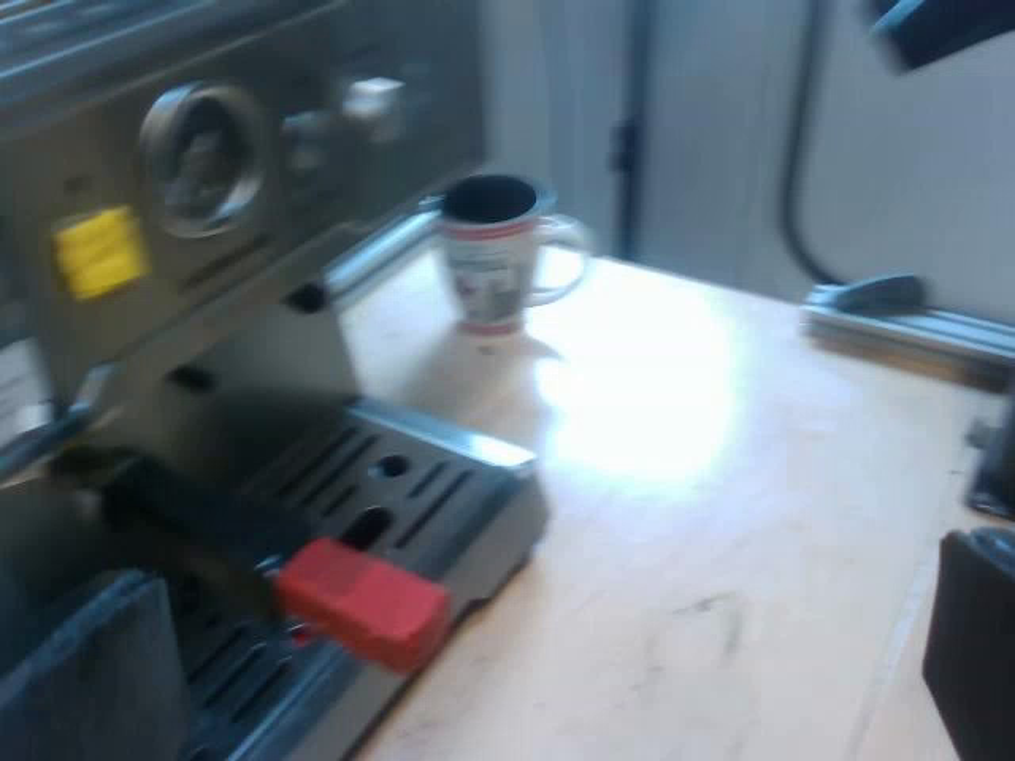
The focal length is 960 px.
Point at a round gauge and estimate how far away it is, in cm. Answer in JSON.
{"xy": [205, 156], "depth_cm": 28.1}
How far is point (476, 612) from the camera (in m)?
0.504
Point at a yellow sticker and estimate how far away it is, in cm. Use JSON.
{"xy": [97, 251], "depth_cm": 25.6}
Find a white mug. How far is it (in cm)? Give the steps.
Position in the image: (495, 254)
Edge pixels: (446, 267), (584, 228)
Size in the image = sqrt((584 - 446)^2 + (267 - 228)^2) = 143 px
Actual size ≈ 10.3 cm
Depth = focal length * actual size / size in the image = 960 * 10.3 / 143 = 69.1 cm
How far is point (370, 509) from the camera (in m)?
0.491
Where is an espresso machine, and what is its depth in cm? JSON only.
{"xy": [238, 143], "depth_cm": 29.0}
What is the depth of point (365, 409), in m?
0.560
